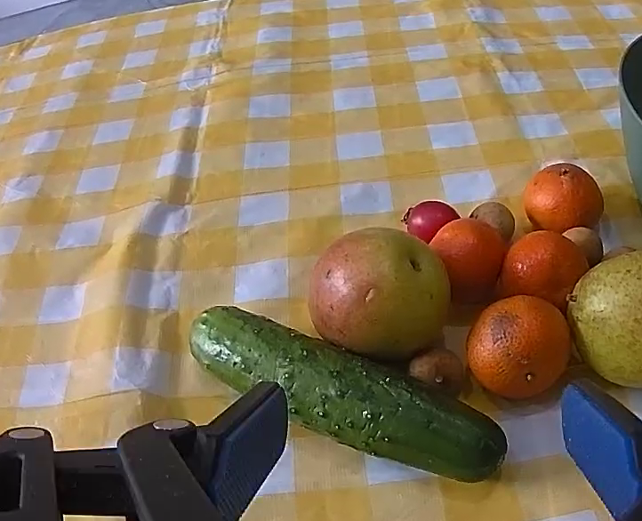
Q1. Is it the case that pixel (526, 304) is closer to the camera than pixel (473, 211)? (yes/no)
A1. Yes.

Q2. Which is nearest the camera out of pixel (555, 217) and pixel (149, 181)?
A2. Pixel (555, 217).

Q3. Straight-line distance, pixel (631, 229) to pixel (276, 343) (centimeters)? Roughly is fine.
A3. 21 cm.

Q4. Pixel (631, 229) closer than pixel (276, 343)? (yes/no)
A4. No.

Q5. What's the z-distance of pixel (489, 236) from the camera (centimeters)? Roughly is fine.
A5. 31 cm.

